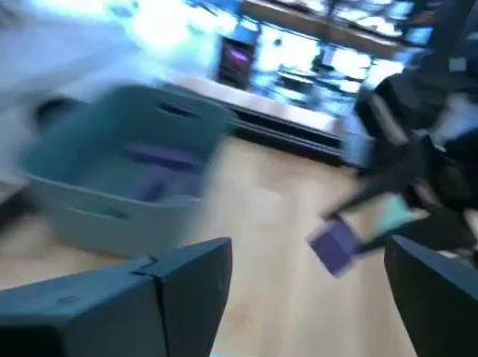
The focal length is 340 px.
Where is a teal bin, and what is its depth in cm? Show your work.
Position in the image: (81, 170)
Endpoints: (47, 133), (202, 198)
Apparent span = sqrt((202 - 47)^2 + (198 - 133)^2) = 168 px
Actual span: about 15.7 cm
Distance from the camera = focal length * actual span / apparent span = 340 * 15.7 / 168 = 31.8 cm
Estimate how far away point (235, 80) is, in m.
2.447
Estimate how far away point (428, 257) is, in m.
0.086
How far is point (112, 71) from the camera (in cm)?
254.7
